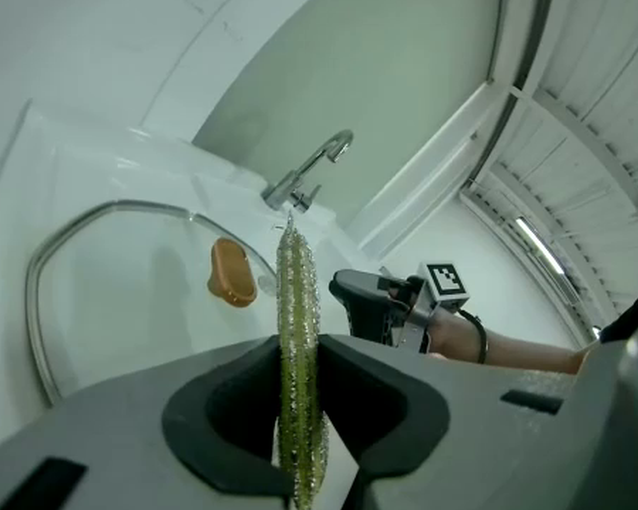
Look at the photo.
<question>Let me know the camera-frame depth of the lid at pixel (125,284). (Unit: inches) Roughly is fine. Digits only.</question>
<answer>6</answer>
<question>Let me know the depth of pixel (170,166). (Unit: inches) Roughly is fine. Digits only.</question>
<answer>12</answer>
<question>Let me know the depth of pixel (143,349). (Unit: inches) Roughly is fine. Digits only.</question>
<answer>5</answer>
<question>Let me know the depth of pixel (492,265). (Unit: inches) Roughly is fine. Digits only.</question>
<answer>168</answer>
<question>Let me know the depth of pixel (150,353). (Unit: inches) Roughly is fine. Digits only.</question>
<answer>5</answer>
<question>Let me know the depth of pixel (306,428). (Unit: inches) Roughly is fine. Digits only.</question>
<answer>3</answer>
